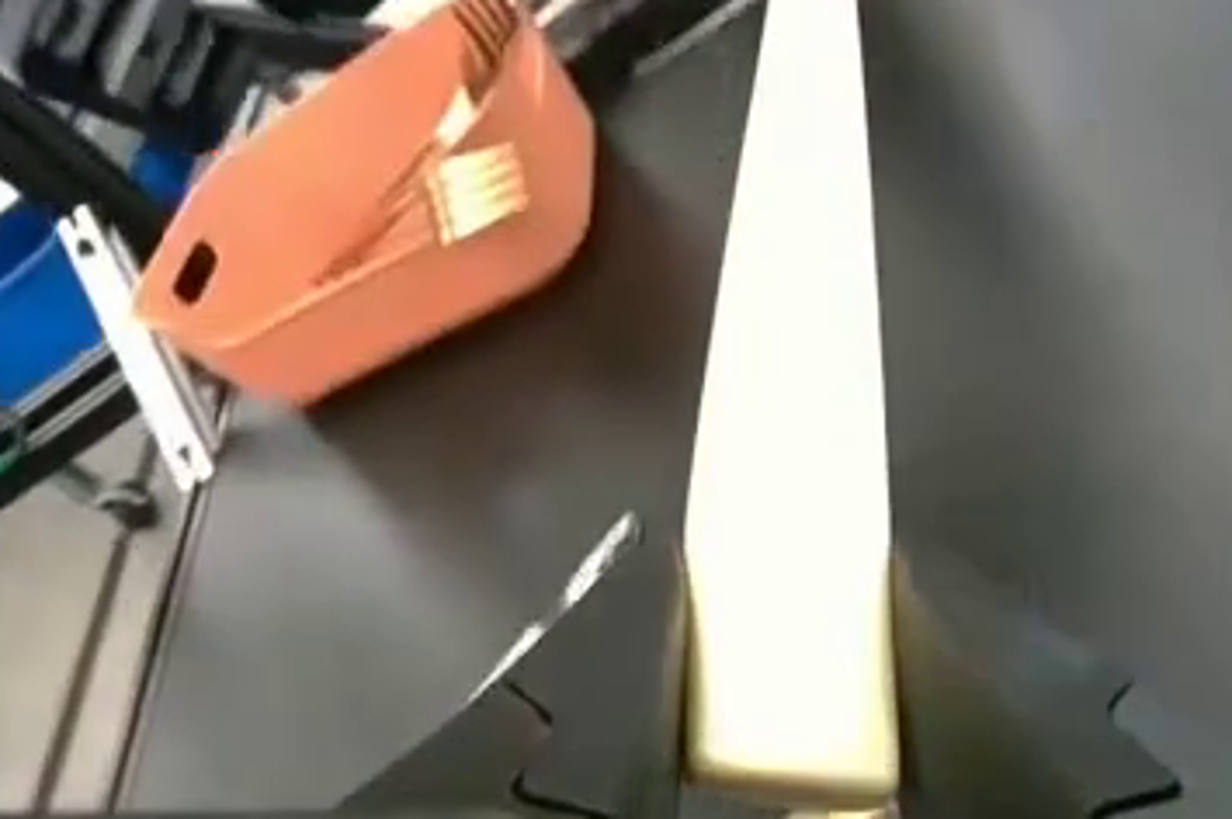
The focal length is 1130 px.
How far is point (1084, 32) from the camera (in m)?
0.370
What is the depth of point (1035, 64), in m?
0.374
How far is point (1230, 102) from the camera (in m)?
0.313
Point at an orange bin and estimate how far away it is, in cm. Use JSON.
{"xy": [397, 206], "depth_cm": 55.3}
